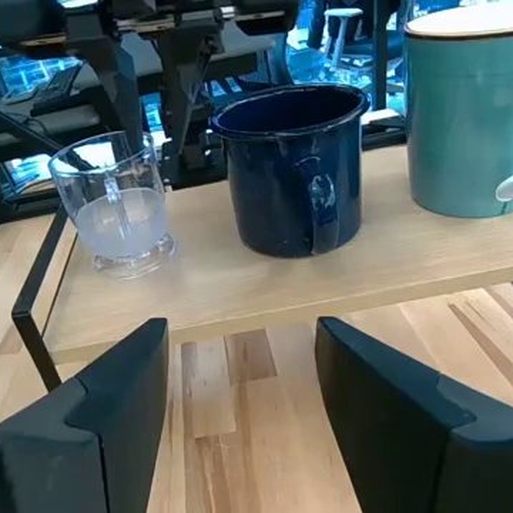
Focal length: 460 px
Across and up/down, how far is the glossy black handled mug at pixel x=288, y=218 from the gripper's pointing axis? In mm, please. 43mm right, then 23mm down.
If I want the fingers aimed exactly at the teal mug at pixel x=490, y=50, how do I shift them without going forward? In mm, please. 145mm right, then 74mm up.
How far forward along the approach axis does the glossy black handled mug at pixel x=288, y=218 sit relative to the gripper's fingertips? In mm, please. 183mm.
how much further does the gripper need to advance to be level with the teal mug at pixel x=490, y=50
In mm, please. 175mm.
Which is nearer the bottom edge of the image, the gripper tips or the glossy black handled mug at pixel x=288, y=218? The gripper tips.
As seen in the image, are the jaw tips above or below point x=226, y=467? Above.
